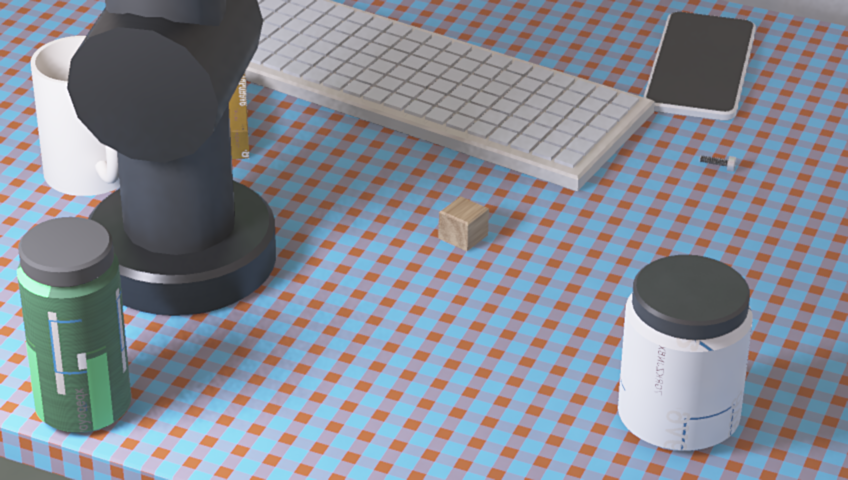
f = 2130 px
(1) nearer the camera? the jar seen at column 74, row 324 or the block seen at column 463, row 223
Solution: jar
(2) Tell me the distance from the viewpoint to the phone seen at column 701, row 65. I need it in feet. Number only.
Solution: 6
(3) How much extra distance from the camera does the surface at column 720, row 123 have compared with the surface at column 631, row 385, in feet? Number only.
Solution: 1
